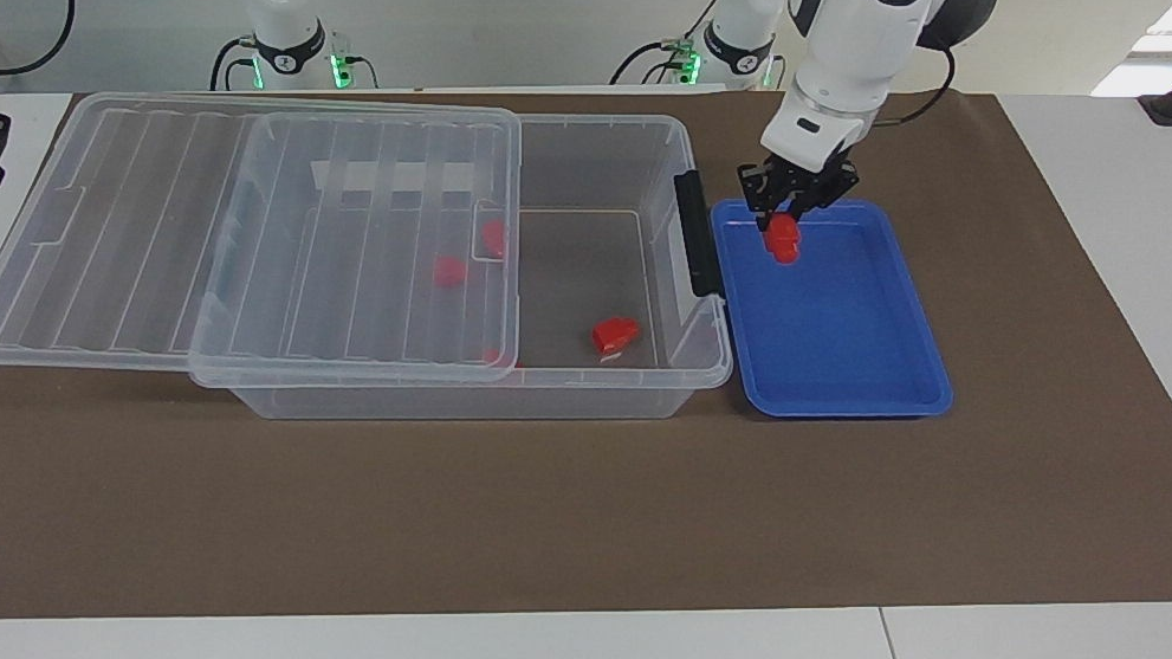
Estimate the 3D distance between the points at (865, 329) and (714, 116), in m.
0.428
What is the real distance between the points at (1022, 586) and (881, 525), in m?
0.153
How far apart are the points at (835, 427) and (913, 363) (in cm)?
15.3
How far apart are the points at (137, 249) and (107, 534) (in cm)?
32.4
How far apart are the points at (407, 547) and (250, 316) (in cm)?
31.5
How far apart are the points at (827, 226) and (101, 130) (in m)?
1.016
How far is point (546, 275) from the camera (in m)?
1.039
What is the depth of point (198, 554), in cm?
81.2
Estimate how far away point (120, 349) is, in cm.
75.8
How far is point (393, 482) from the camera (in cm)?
86.2
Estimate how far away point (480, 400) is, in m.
0.922
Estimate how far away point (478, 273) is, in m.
0.827
